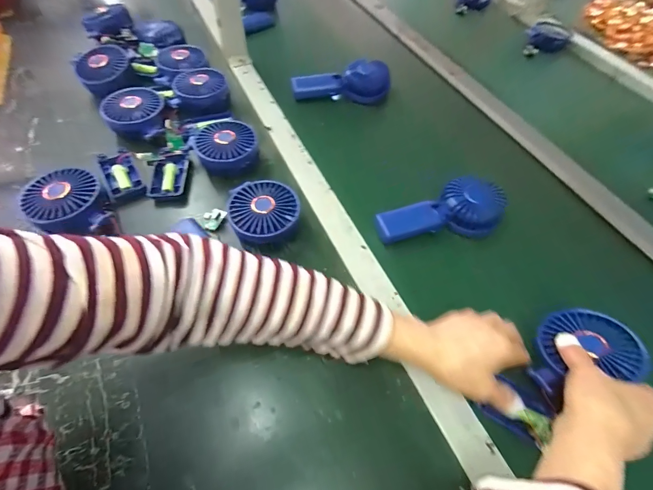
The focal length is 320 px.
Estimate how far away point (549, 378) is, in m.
0.310
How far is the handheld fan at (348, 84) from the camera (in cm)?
59.8
